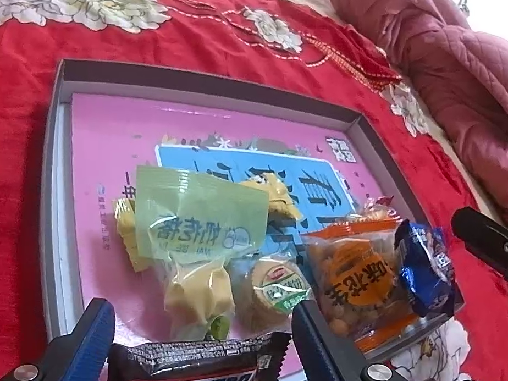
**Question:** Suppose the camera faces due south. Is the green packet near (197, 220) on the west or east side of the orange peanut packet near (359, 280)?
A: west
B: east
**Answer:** B

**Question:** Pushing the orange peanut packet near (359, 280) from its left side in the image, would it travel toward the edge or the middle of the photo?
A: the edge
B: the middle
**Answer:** A

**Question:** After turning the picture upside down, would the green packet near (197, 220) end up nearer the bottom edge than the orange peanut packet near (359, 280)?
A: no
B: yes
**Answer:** B

